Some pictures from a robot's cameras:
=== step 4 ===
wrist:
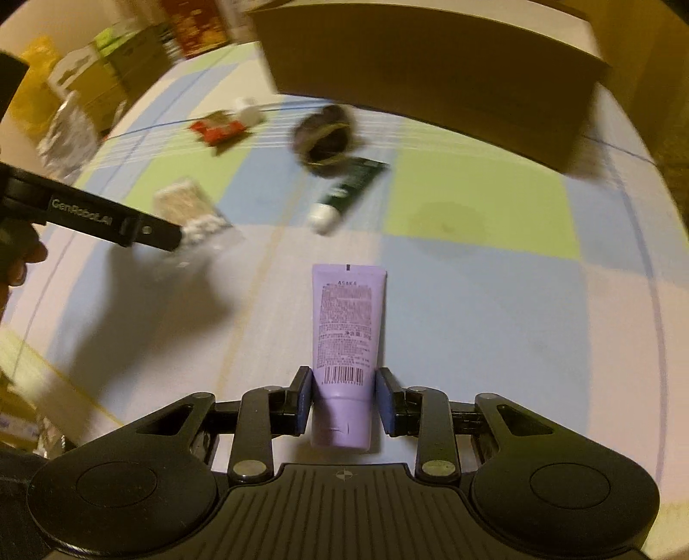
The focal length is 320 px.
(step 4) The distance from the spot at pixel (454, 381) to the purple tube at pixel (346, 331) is 0.07 m.
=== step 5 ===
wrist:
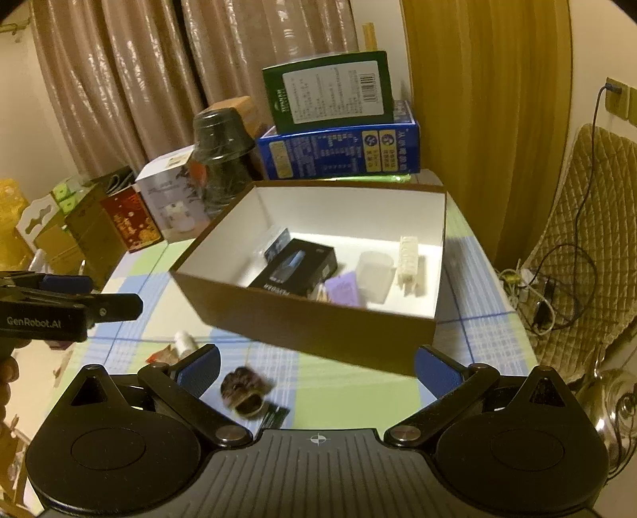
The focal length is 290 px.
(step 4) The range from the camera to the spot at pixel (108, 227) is 0.13 m.
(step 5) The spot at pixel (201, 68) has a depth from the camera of 1.12 m.
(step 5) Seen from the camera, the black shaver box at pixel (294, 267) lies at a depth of 0.44 m.
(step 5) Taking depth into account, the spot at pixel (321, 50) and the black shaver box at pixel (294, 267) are 1.23 m apart.
